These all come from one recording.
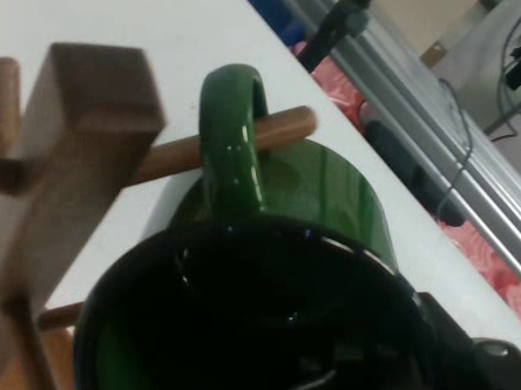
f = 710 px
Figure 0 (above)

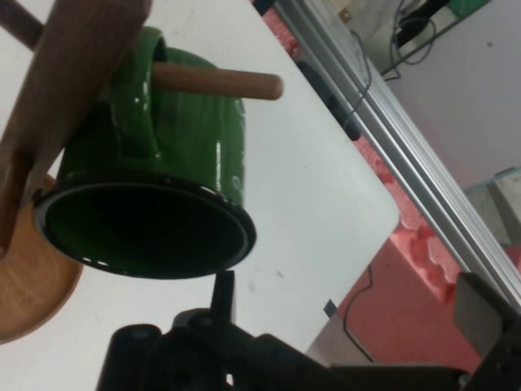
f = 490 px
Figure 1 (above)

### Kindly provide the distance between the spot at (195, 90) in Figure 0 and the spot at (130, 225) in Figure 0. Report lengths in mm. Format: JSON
{"answer_mm": 148}

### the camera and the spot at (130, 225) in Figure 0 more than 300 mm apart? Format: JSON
{"answer": true}

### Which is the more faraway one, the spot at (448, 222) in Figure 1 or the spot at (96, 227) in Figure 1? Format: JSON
{"answer": "spot at (448, 222) in Figure 1"}

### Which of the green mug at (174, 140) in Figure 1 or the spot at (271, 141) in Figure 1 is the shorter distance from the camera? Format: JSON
{"answer": "green mug at (174, 140) in Figure 1"}

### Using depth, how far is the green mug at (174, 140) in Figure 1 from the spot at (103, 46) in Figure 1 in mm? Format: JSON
{"answer_mm": 49}

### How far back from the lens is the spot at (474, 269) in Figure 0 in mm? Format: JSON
{"answer_mm": 664}

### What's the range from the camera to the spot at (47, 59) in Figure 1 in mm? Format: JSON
{"answer_mm": 160}

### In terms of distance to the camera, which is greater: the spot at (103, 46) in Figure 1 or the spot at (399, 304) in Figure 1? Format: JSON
{"answer": "spot at (399, 304) in Figure 1"}

